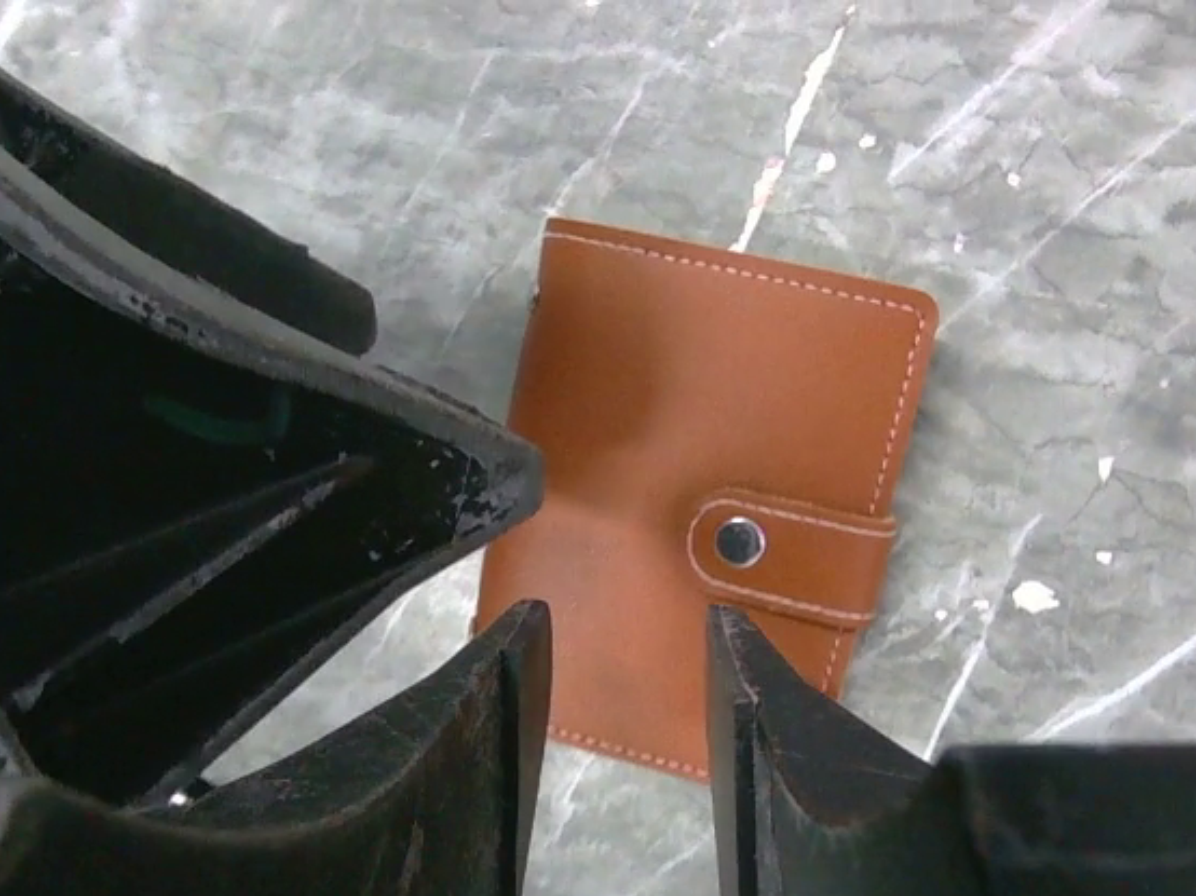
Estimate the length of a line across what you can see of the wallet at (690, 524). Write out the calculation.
Physical size ≈ 10.3 cm
Opposite edges: (643, 763), (745, 255)
Size in pixels = √((745 − 643)² + (763 − 255)²) = 518 px
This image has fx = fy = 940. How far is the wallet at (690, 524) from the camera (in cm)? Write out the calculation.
Depth = focal length × physical size ÷ size in pixels = 940 × 10.3 ÷ 518 = 18.7 cm
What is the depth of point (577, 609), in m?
0.192
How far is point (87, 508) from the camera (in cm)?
9.9
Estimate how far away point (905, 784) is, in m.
0.076
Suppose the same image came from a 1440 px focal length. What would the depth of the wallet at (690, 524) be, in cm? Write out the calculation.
Depth = focal length × physical size ÷ size in pixels = 1440 × 10.3 ÷ 518 = 28.6 cm
